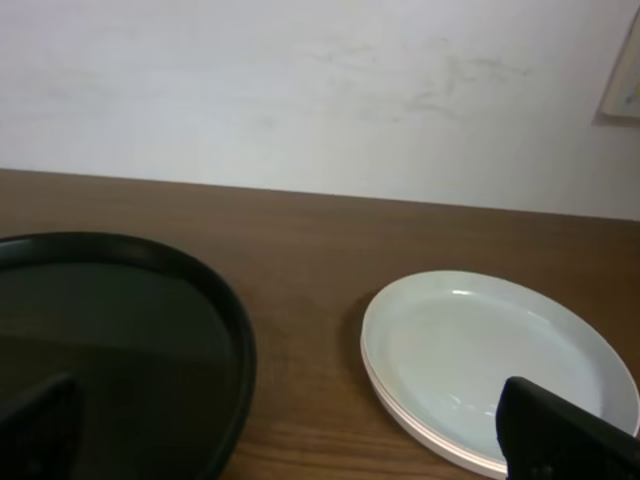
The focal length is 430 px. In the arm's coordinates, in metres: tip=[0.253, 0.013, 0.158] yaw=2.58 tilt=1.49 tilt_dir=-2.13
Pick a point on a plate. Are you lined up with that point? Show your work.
Plate: at (462, 331)
Spot straight below the gripper: below the picture
Gap right in the picture ≈ 0.152 m
Gap up in the picture ≈ 0.217 m
Picture right, in the arm's axes = (cos(yaw), sin(yaw)) = (cos(2.58), sin(2.58)) = (-0.846, 0.533)
Picture up, in the arm's axes = (-sin(yaw), cos(yaw)) = (-0.533, -0.846)
Move = gap right · picture right + gap up · picture up = 0.152 · (-0.846, 0.533) + 0.217 · (-0.533, -0.846) = (-0.244, -0.103) m
Target = tip + move = (0.253, 0.013) + (-0.244, -0.103) = (0.009, -0.090) m
Length of the move = √((-0.244)² + (-0.103)²) = 0.265 m
Lined up (within 0.02 m)? 0.265 ≥ 0.02, so no
